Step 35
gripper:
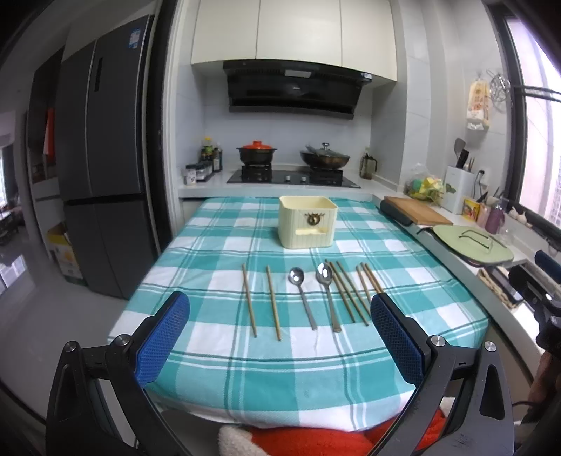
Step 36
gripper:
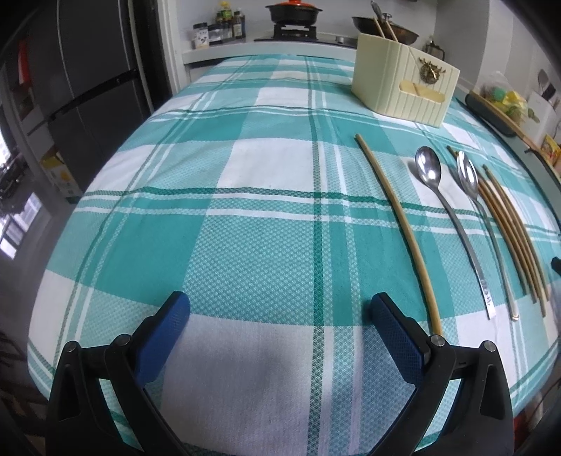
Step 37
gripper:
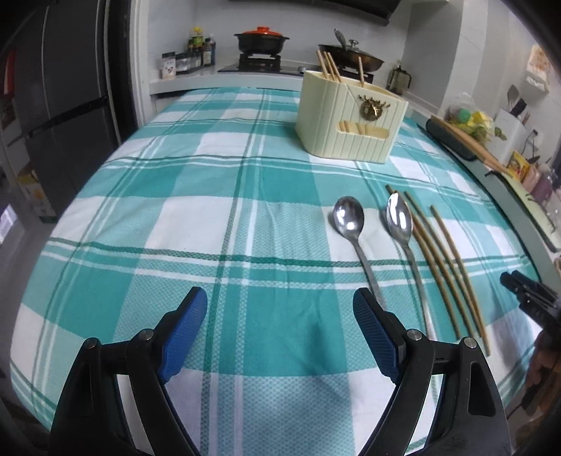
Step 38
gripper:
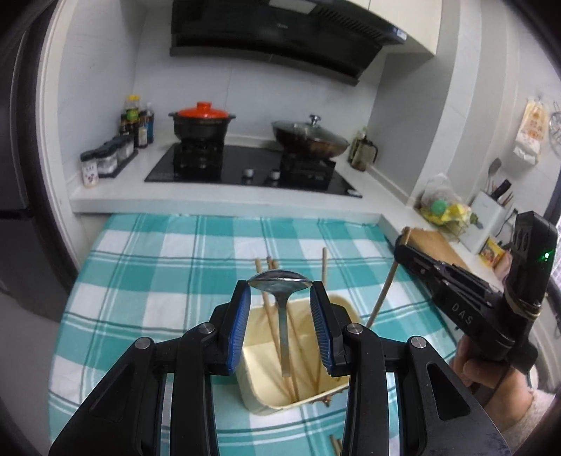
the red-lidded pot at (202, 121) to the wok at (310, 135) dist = 36cm.
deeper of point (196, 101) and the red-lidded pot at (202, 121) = Point (196, 101).
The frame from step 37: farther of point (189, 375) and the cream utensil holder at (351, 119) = The cream utensil holder at (351, 119).
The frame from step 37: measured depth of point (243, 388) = 11cm.
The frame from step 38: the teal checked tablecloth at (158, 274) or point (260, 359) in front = Point (260, 359).
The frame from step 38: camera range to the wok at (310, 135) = 68cm.
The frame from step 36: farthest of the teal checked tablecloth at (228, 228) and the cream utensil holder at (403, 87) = The cream utensil holder.
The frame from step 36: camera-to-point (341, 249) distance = 13cm.
